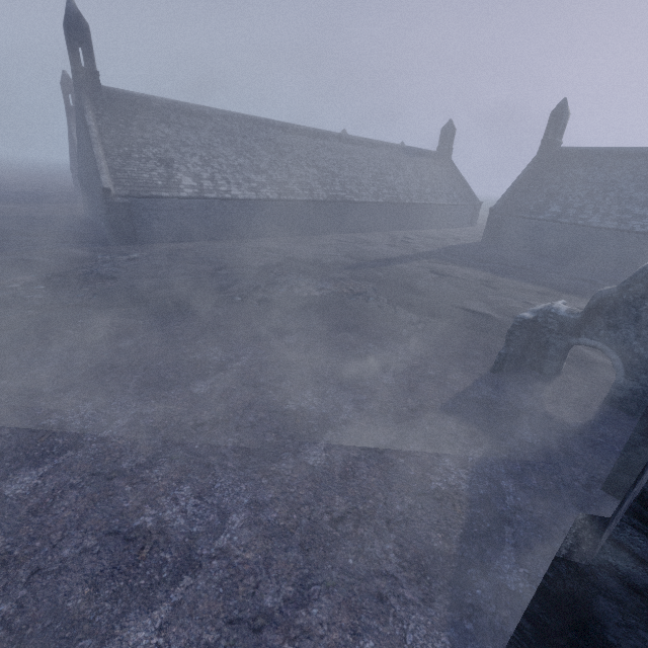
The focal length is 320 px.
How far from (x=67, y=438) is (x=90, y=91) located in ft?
81.4

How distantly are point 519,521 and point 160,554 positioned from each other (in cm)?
540

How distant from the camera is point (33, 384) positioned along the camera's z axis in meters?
7.34

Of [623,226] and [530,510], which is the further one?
[623,226]

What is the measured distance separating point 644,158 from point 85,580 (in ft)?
135

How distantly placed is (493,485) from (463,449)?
864 mm

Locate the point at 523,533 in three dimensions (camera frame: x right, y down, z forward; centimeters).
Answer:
(310, 324, 502)

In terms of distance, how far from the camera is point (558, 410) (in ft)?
26.1

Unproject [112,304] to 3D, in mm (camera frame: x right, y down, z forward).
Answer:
(-7630, -714, 11711)

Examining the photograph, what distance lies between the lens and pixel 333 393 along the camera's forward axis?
7898mm

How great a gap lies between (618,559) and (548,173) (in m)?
38.0

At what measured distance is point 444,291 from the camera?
1634 cm

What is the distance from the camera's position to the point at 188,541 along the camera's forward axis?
4.54 m

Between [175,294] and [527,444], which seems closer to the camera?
[527,444]

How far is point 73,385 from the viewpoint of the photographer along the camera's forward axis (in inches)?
292

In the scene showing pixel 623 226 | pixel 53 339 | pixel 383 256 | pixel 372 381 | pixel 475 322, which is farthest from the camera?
pixel 623 226

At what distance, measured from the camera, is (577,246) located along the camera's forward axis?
2712 cm

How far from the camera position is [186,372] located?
8.23 meters

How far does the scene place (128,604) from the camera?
3.83m

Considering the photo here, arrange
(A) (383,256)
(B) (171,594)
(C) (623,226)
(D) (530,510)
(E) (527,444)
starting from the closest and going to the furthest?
(B) (171,594) < (D) (530,510) < (E) (527,444) < (A) (383,256) < (C) (623,226)

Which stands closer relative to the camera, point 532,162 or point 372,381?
point 372,381

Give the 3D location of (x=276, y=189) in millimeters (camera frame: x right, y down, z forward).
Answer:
(-3767, -10733, 25922)

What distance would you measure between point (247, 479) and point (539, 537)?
15.4ft
